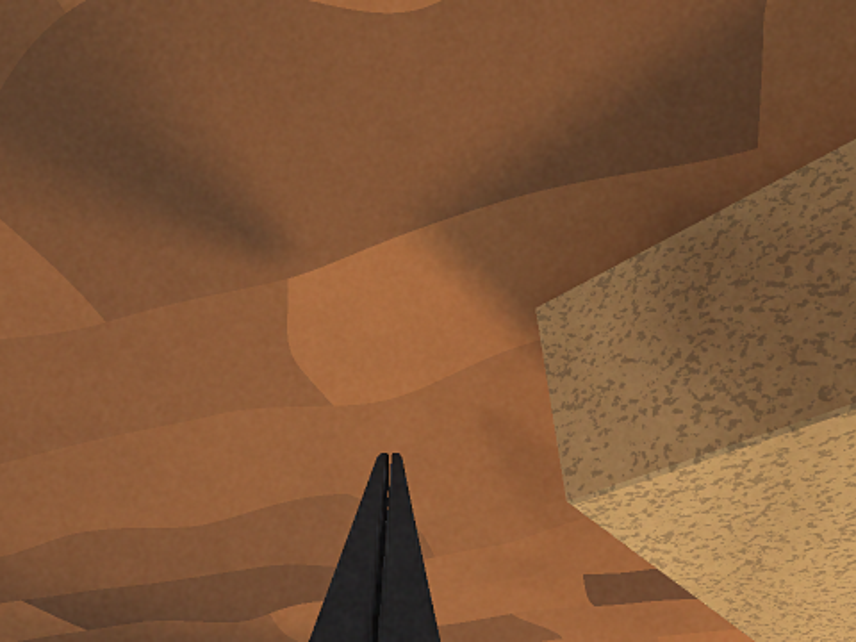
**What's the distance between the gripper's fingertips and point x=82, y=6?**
About 10.7 centimeters.

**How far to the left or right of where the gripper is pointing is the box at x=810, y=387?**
Right by 7.5 centimeters.

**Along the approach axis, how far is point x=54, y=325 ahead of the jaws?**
About 4.8 centimeters.

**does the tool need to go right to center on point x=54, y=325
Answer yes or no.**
No.

